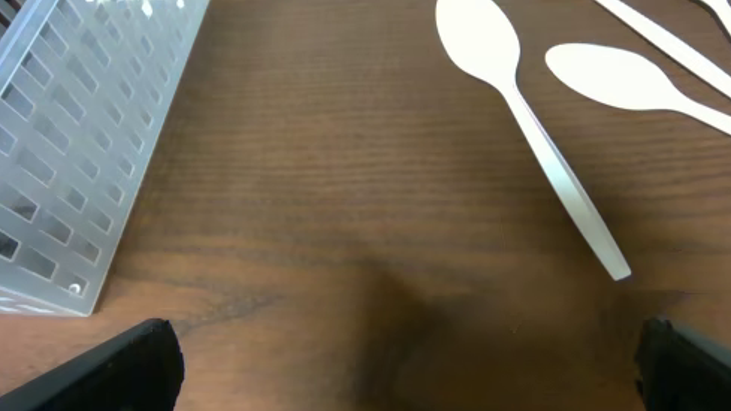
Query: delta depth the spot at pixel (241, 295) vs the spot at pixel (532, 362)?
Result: Around 2.8 cm.
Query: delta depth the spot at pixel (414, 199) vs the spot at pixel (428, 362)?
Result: Around 3.2 cm.
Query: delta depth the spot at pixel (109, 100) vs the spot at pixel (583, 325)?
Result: Around 3.1 cm.
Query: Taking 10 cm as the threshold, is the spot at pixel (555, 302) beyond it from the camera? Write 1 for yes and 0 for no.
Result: 1
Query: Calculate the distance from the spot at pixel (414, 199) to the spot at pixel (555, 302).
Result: Around 7.1 cm.
